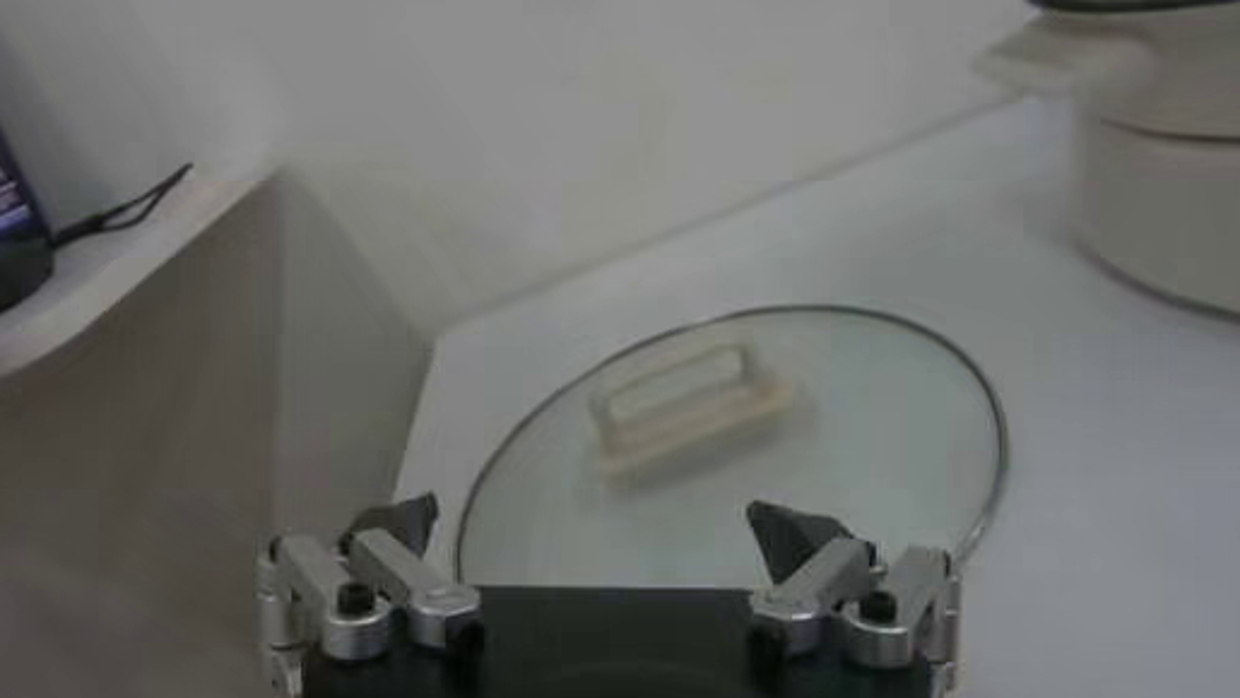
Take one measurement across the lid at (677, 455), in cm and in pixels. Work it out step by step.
True span ≈ 27.8 cm
Opposite edges: (484, 473), (1002, 426)
Span in the image = √((1002 − 484)² + (473 − 426)²) = 520 px
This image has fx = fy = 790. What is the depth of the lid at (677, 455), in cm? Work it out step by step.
Distance = focal length × true span ÷ span in the image = 790 × 27.8 ÷ 520 = 42.2 cm
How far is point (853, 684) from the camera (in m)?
0.14
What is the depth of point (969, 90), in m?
0.64
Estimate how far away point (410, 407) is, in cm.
76.6
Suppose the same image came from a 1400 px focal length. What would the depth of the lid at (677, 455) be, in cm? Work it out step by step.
Distance = focal length × true span ÷ span in the image = 1400 × 27.8 ÷ 520 = 74.8 cm
